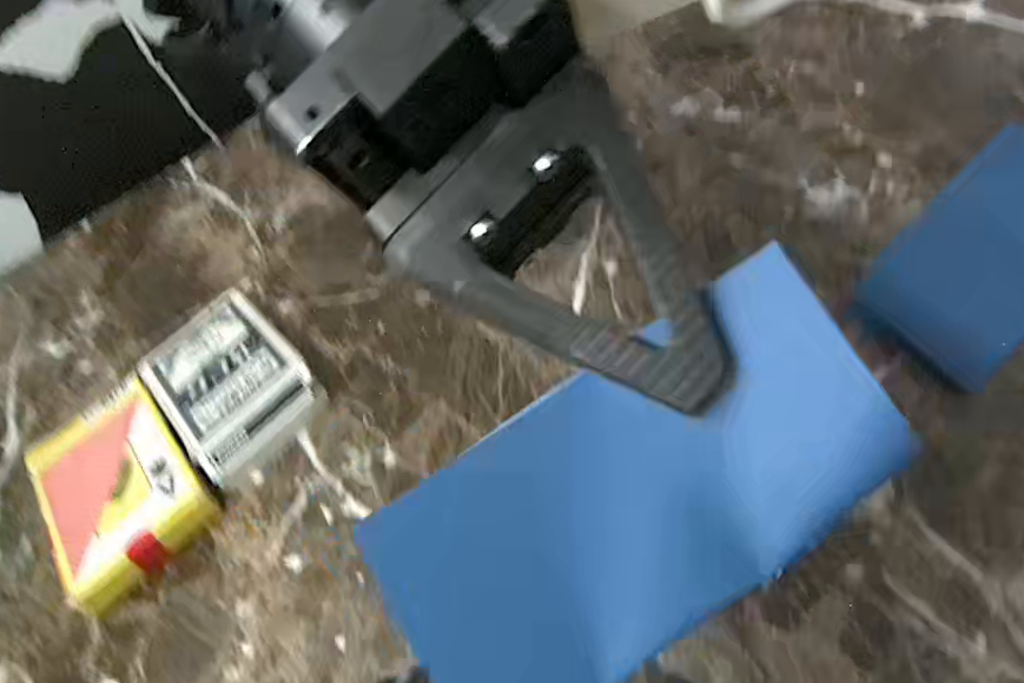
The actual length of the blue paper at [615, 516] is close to 11.6 cm.
